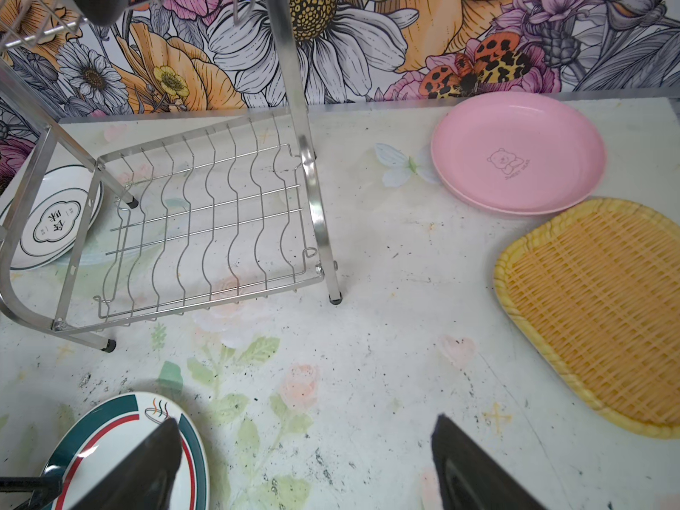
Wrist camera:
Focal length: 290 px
**Question:** What is the distance between the camera and the yellow woven-look plate near (621,318)?
**Answer:** 31.6 cm from the camera.

**Question:** Along the viewing direction, how far away is the steel dish rack near (205,221)?
**Answer:** Its depth is about 42.0 cm.

**Question:** What is the distance between the camera and the pink plate near (519,150)?
**Answer:** Estimated at 43.1 cm.

**Question:** What is the depth value of the spot at (4,272)?
**Answer:** Roughly 23.5 cm from the viewpoint.

**Question:** Give me the depth of the spot at (116,373).
**Answer:** Roughly 32.5 cm.

**Question:** At what distance from the camera does the spot at (517,374) appear?
**Answer:** Its depth is about 31.1 cm.

**Question:** Pick the farther one: the spot at (226,38) or the spot at (43,369).
**Answer:** The spot at (226,38) is the more distant one.

